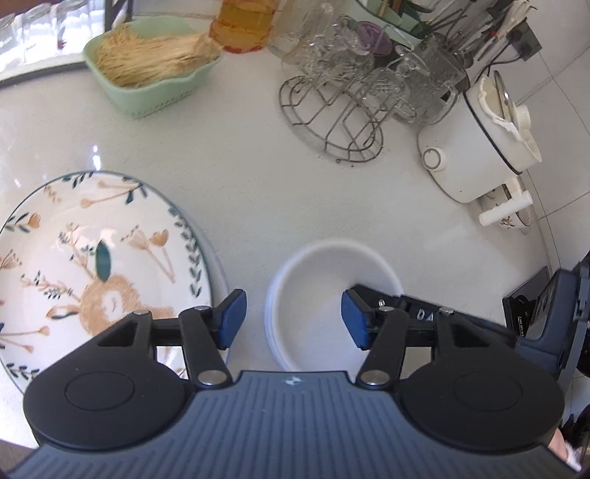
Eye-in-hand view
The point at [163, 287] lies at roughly 181mm from the camera.
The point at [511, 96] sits 645mm from the camera.
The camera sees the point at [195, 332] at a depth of 81mm.
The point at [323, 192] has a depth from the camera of 312mm.
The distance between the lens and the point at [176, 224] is 184mm.
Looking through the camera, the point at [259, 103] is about 325mm away.
